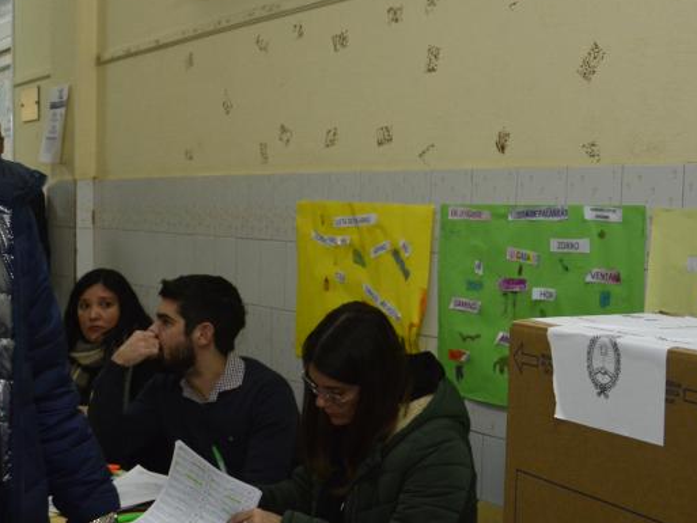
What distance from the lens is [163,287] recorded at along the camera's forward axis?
2893mm

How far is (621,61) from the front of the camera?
2.11 m

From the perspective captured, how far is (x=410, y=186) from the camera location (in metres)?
2.63

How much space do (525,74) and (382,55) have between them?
55 cm

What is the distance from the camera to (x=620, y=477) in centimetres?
135

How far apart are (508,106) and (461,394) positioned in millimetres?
744

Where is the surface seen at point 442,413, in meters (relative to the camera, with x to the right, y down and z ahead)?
(0.20, 0.33, 2.12)

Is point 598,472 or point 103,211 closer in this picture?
point 598,472

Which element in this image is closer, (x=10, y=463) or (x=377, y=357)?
(x=10, y=463)

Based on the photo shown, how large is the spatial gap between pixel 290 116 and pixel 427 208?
2.47 feet

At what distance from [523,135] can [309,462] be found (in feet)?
3.13

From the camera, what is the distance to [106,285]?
3630mm

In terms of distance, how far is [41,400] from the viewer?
4.55 ft

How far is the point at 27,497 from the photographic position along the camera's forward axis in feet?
4.16

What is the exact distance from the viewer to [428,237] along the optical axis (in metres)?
2.56

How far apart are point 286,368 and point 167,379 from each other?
1.46 ft

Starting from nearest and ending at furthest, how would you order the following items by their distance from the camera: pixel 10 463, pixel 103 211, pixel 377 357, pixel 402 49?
pixel 10 463 → pixel 377 357 → pixel 402 49 → pixel 103 211

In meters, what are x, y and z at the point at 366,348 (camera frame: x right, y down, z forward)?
(0.04, 0.19, 2.10)

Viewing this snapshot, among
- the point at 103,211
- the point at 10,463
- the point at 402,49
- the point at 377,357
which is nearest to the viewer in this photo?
the point at 10,463

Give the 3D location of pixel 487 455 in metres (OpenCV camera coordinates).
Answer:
(0.34, 0.48, 2.41)

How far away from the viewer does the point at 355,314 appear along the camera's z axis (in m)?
2.16

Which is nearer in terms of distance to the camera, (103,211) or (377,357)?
(377,357)

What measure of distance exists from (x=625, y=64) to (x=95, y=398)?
189 cm
